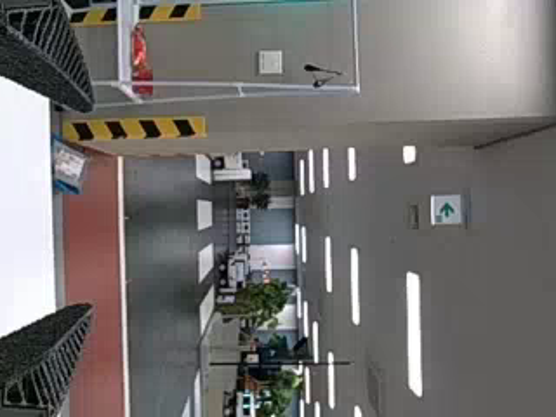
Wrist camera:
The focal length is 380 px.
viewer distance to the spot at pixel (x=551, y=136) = 219.8 cm.
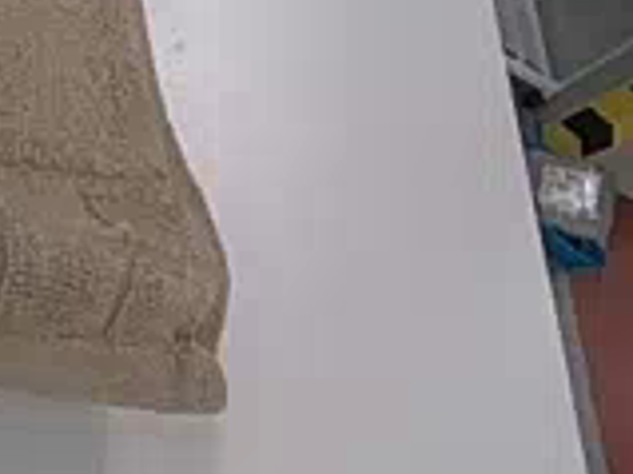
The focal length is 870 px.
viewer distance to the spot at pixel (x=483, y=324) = 33.8 cm.
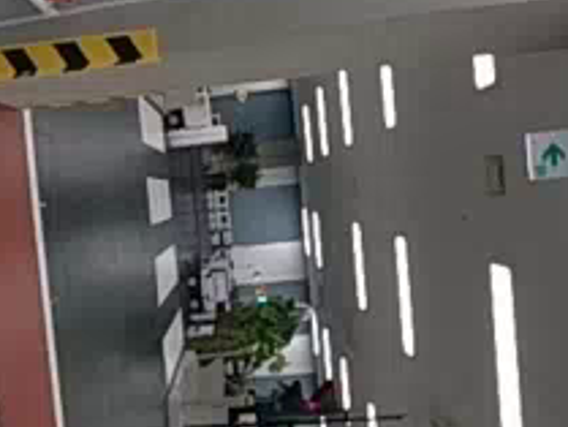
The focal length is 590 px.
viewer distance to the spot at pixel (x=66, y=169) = 363.7 cm.
